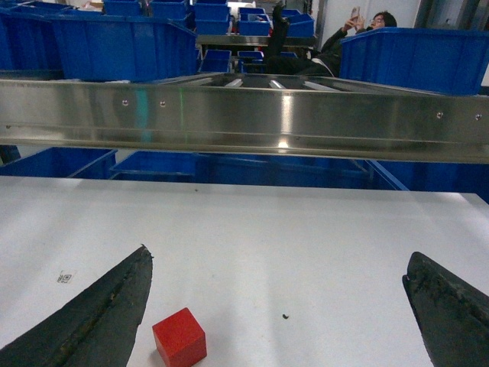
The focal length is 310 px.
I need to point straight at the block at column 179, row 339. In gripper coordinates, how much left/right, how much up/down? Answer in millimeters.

Left by 72 millimeters; down by 172 millimeters.

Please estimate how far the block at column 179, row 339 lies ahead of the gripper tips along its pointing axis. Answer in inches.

3.4 inches.

